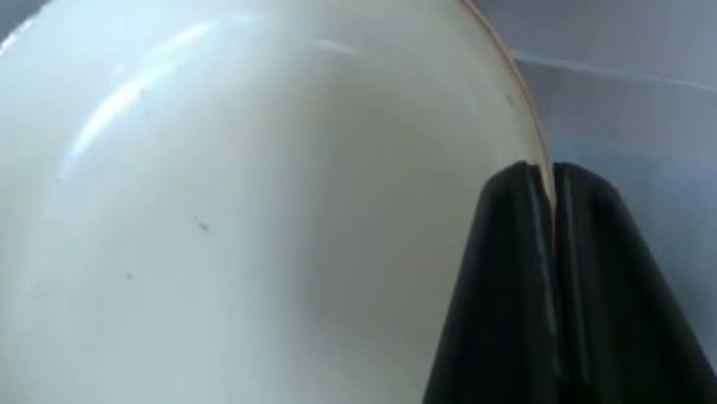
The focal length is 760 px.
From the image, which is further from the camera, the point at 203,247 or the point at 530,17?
the point at 530,17

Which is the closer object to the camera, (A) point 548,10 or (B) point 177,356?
(B) point 177,356

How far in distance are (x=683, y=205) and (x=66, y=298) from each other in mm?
813

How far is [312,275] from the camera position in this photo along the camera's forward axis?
18.9cm

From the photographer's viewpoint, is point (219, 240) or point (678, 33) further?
point (678, 33)

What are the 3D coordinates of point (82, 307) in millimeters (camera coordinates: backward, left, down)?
(-204, 67, 26)

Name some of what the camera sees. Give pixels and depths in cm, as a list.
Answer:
- dish (193, 258): 19.9 cm

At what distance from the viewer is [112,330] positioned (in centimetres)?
20.1

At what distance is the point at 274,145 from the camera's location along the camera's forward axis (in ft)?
0.64

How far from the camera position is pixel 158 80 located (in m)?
0.20

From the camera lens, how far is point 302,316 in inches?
7.44

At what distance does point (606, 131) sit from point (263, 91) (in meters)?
0.69

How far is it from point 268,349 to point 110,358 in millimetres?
40

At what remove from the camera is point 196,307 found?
198 mm

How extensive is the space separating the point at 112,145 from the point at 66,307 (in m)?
0.04

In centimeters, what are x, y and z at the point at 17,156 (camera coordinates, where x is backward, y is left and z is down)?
(-20.4, 8.2, -1.1)

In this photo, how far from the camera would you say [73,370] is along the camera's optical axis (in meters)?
0.20

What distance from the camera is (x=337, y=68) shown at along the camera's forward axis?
189mm
